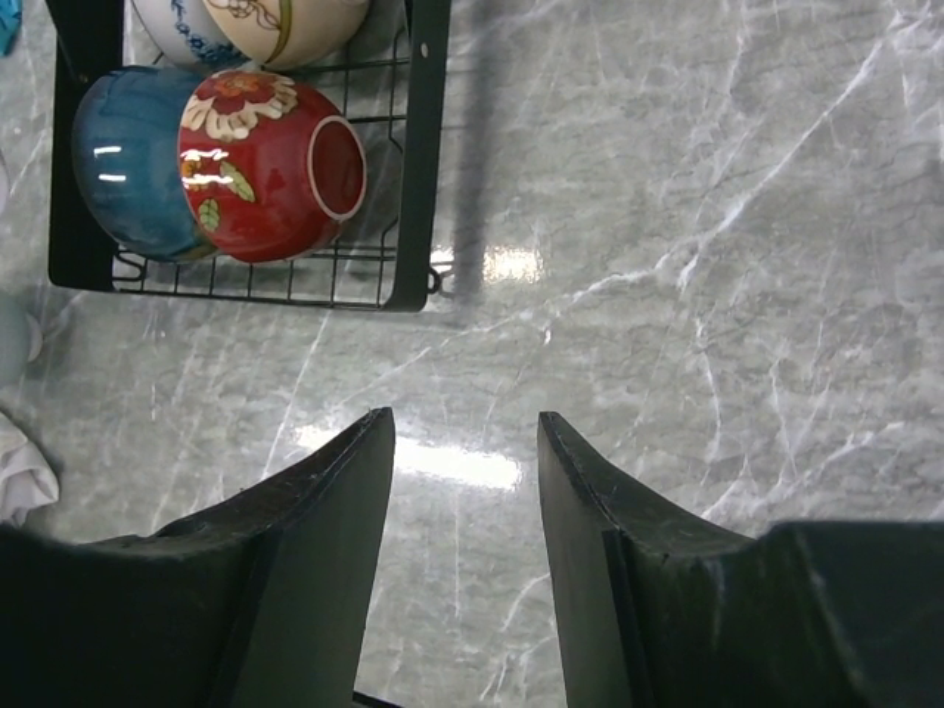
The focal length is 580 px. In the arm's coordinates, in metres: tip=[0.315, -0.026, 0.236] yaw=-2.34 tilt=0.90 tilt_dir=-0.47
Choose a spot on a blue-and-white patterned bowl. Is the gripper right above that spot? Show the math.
Blue-and-white patterned bowl: pixel (182, 28)
Going straight down, the gripper lands at: (604, 372)
Gap right in the picture ≈ -0.235 m
Gap up in the picture ≈ 0.207 m
Picture right, in the arm's axes = (cos(yaw), sin(yaw)) = (cos(-2.34), sin(-2.34)) = (-0.696, -0.718)
Picture up, in the arm's axes = (-sin(yaw), cos(yaw)) = (0.718, -0.696)
Move = gap right × picture right + gap up × picture up = -0.235 × (-0.696, -0.718) + 0.207 × (0.718, -0.696) = (0.312, 0.025) m
Target = tip + move = (0.315, -0.026) + (0.312, 0.025) = (0.627, -0.001) m
Distance to move = √(0.312² + 0.025²) = 0.313 m
Lined up (within 0.02 m)? 0.313 ≥ 0.02, so no
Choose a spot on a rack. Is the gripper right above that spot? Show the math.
Rack: pixel (385, 81)
Going straight down, the gripper lands at: (604, 372)
Gap right in the picture ≈ -0.150 m
Gap up in the picture ≈ 0.198 m
Picture right, in the arm's axes = (cos(yaw), sin(yaw)) = (cos(-2.34), sin(-2.34)) = (-0.696, -0.718)
Picture up, in the arm's axes = (-sin(yaw), cos(yaw)) = (0.718, -0.696)
Move = gap right × picture right + gap up × picture up = -0.150 × (-0.696, -0.718) + 0.198 × (0.718, -0.696) = (0.247, -0.030) m
Target = tip + move = (0.315, -0.026) + (0.247, -0.030) = (0.562, -0.056) m
Distance to move = √(0.247² + (-0.030)²) = 0.249 m
Lined up (within 0.02 m)? 0.249 ≥ 0.02, so no
